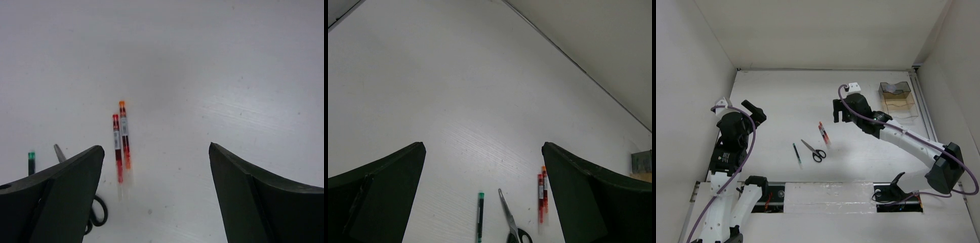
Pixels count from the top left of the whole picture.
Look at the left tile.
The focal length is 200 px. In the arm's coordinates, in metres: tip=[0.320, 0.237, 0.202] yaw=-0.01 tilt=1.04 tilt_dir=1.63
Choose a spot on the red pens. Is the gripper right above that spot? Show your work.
Red pens: at (118, 149)
Where the gripper would land: (173, 152)
Offset right in the picture ≈ -0.089 m
Offset up in the picture ≈ 0.007 m
Picture right, in the arm's axes = (cos(yaw), sin(yaw)) = (cos(-0.01), sin(-0.01)) = (1.000, -0.010)
Picture up, in the arm's axes = (-sin(yaw), cos(yaw)) = (0.010, 1.000)
Move = offset right × picture right + offset up × picture up = -0.089 × (1.000, -0.010) + 0.007 × (0.010, 1.000) = (-0.089, 0.008) m
Goal = tip + move = (0.320, 0.237) + (-0.089, 0.008) = (0.231, 0.245) m
Length of the move = √((-0.089)² + 0.008²) = 0.089 m
Lined up (within 0.02 m)? 0.089 ≥ 0.02, so no
